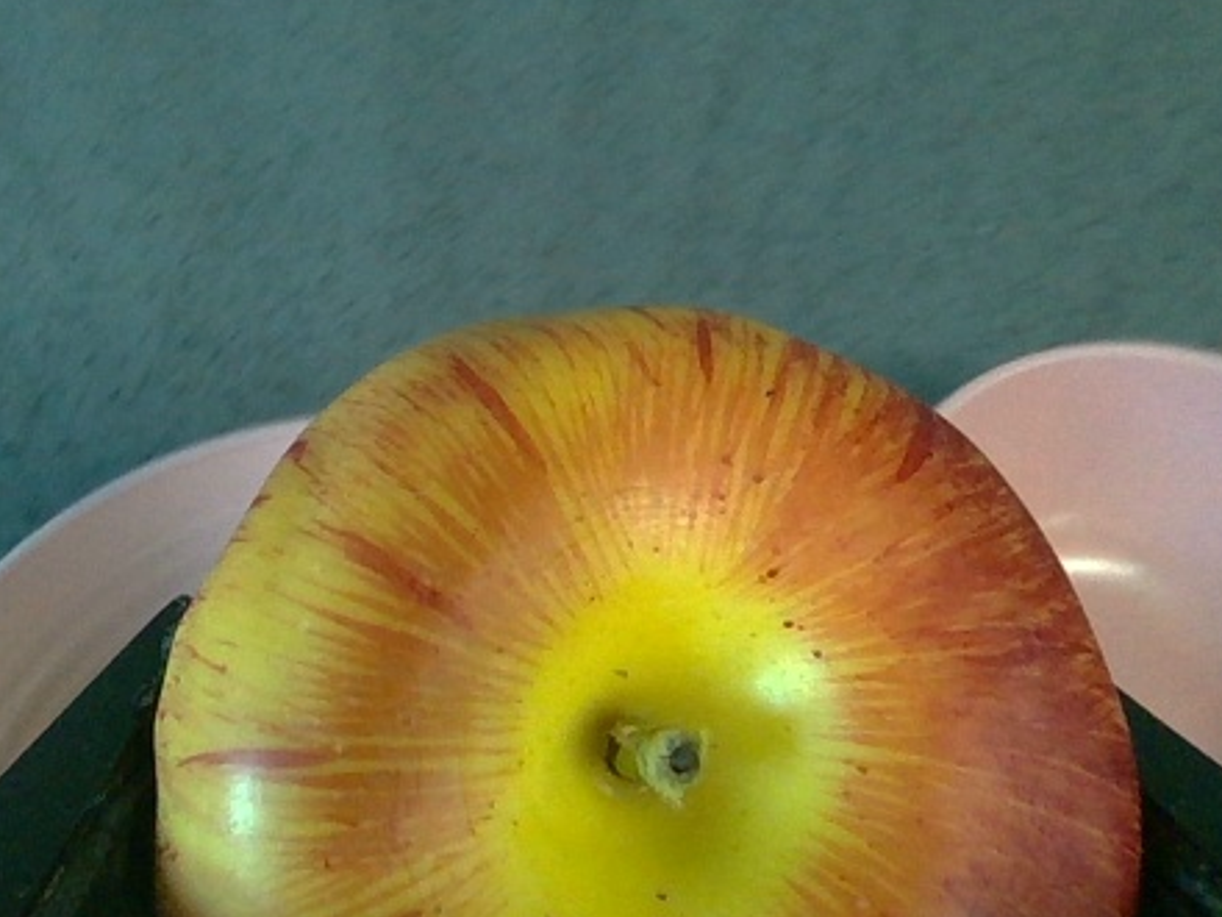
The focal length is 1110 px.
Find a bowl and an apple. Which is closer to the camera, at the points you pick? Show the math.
Bowl: pixel (1217, 504), depth ≈ 24.0 cm
Apple: pixel (645, 684), depth ≈ 6.9 cm
Compare the depths: 6.9 < 24.0
Closer to the camera: apple
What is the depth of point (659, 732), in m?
0.068
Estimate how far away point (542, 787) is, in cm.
6.6
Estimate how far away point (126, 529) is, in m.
0.231
